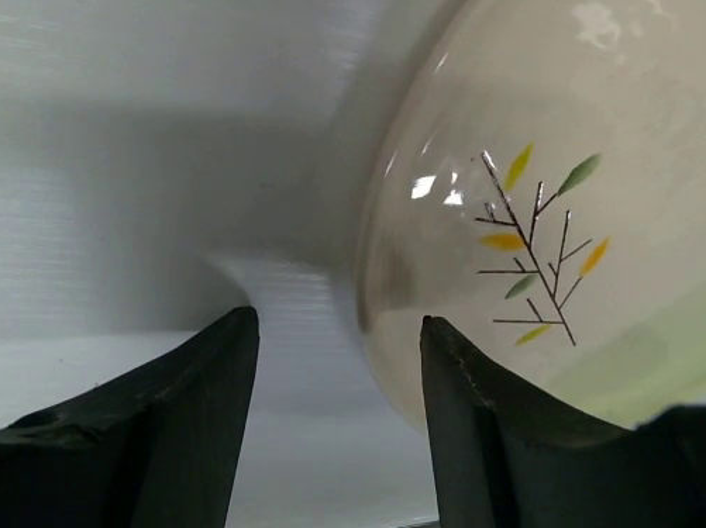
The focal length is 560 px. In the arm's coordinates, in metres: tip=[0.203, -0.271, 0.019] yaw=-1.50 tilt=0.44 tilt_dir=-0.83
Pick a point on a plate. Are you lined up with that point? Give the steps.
Plate: pixel (596, 200)
Where the gripper would land: (326, 305)
Offset right in the image ≈ 0.080 m
Offset up in the image ≈ 0.023 m
Image right, in the arm's axes = (cos(yaw), sin(yaw)) = (cos(-1.50), sin(-1.50)) = (0.071, -0.997)
Image up, in the arm's axes = (-sin(yaw), cos(yaw)) = (0.997, 0.071)
Move = offset right · image right + offset up · image up = 0.080 · (0.071, -0.997) + 0.023 · (0.997, 0.071) = (0.029, -0.078) m
Target = tip + move = (0.203, -0.271) + (0.029, -0.078) = (0.232, -0.349) m
Length of the move = √(0.029² + (-0.078)²) = 0.083 m
Lined up (within 0.02 m)? 0.083 ≥ 0.02, so no
